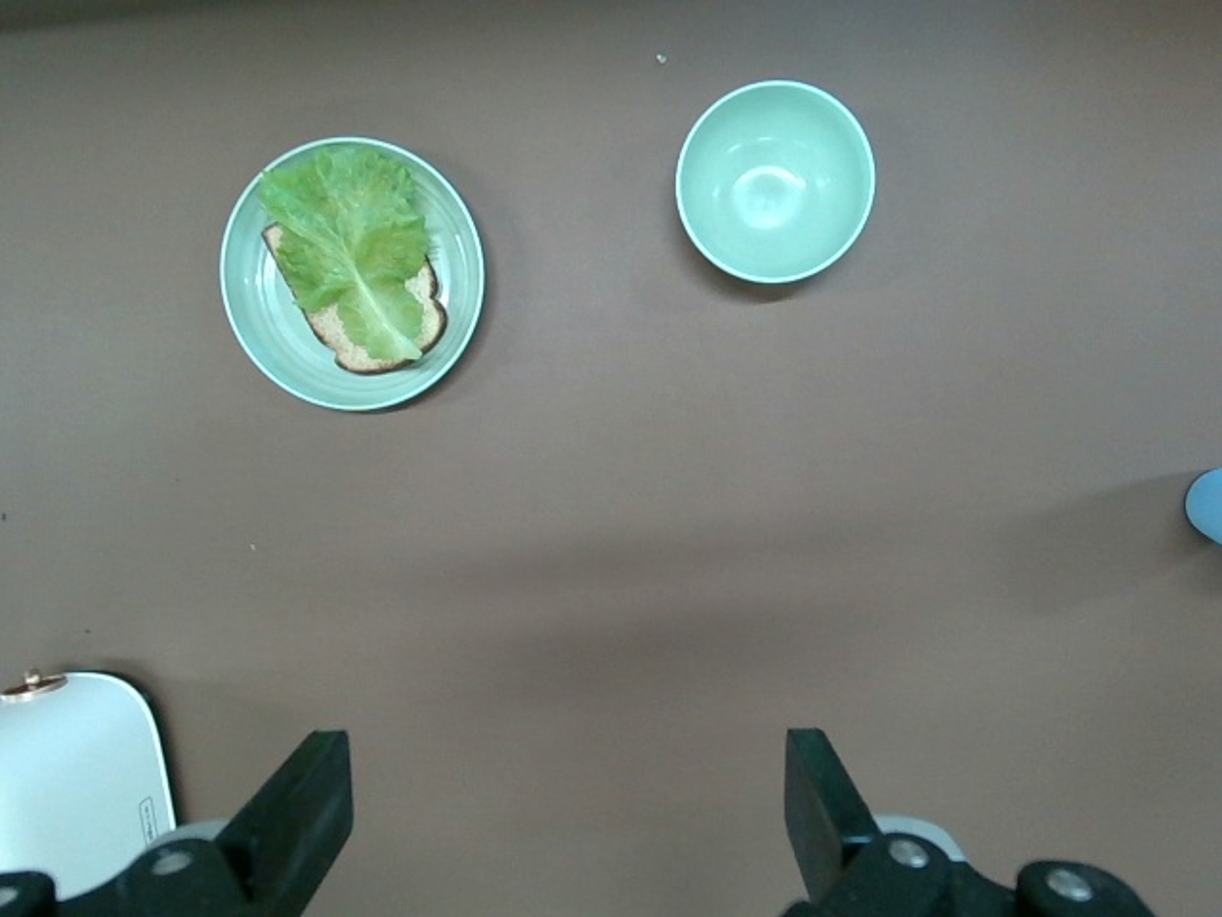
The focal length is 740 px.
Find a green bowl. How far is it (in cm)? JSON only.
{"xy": [774, 176], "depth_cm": 53.9}
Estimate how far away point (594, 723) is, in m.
0.600
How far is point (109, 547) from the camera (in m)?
0.601
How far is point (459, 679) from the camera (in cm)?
60.1
